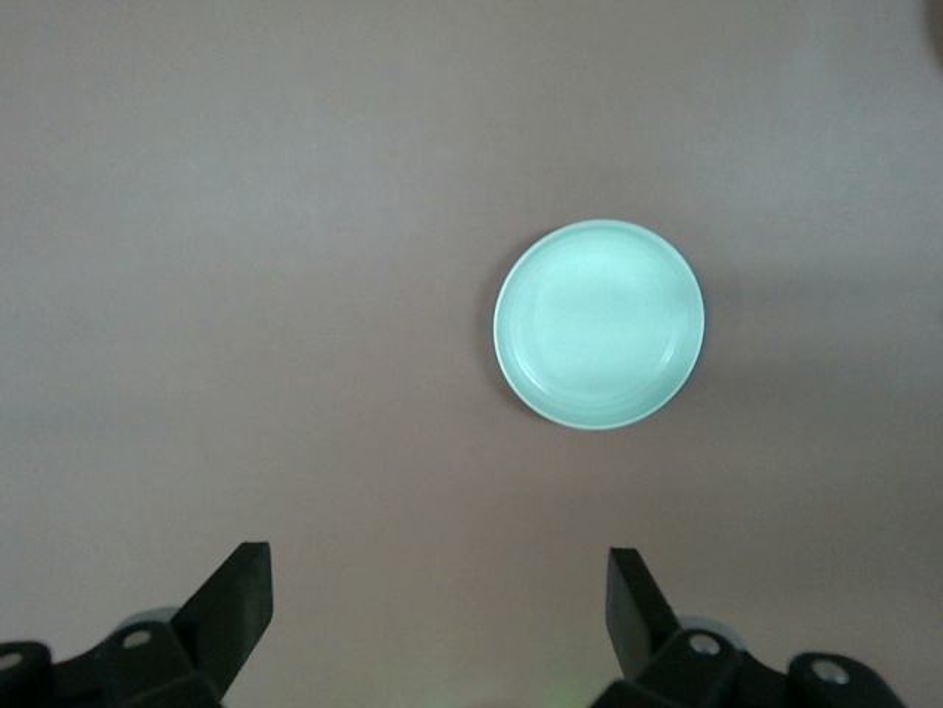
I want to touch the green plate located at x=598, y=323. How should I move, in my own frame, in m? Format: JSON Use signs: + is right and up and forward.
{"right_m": 0.130, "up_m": 0.063, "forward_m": 0.405}
